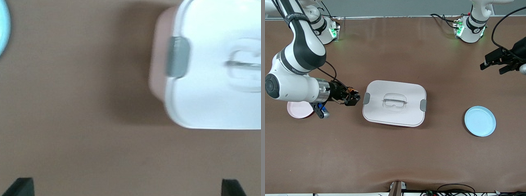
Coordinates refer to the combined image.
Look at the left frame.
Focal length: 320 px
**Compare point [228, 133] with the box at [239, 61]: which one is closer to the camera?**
box at [239, 61]

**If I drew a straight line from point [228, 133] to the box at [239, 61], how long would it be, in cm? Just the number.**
26.6

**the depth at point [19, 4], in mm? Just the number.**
552

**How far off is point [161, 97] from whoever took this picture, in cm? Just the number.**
60.5

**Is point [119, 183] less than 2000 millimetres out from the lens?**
Yes

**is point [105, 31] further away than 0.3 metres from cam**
Yes

